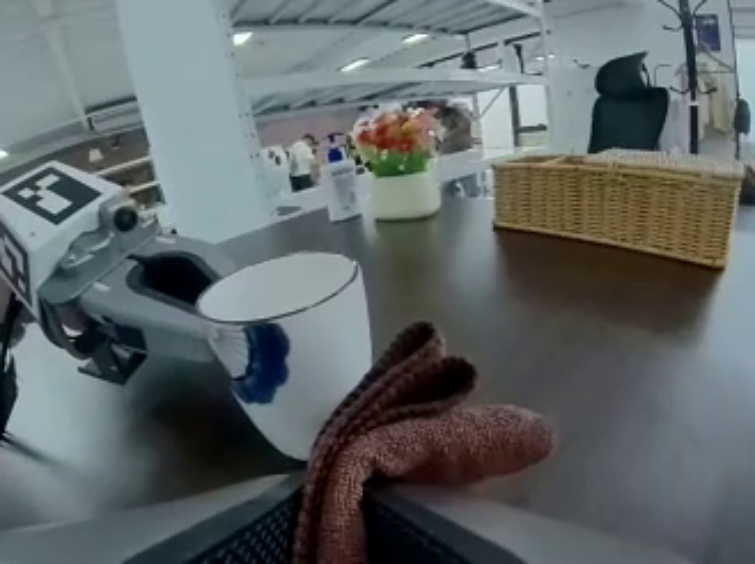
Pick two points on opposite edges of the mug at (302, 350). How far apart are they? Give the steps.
True size ≈ 6.4 cm
Endpoints: (233, 382), (369, 321)
Size in the image = √((369 − 233)² + (382 − 321)²) = 149 px
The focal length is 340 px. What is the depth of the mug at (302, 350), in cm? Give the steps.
Depth = focal length × true size ÷ size in the image = 340 × 6.4 ÷ 149 = 14.6 cm
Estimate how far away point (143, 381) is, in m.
0.276
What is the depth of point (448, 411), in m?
0.102
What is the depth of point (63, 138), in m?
3.589
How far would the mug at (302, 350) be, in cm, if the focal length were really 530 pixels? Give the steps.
Depth = focal length × true size ÷ size in the image = 530 × 6.4 ÷ 149 = 22.8 cm
